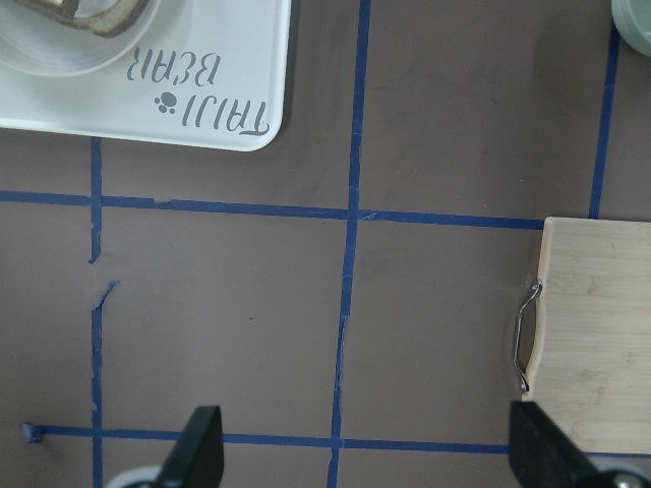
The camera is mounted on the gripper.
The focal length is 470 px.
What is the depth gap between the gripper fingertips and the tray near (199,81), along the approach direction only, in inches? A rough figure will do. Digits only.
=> 12
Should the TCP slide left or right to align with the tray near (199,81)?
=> left
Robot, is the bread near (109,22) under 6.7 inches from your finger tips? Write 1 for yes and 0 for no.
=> 0
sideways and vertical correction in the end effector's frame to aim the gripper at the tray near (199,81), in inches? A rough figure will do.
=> 5 to the left, then 7 up
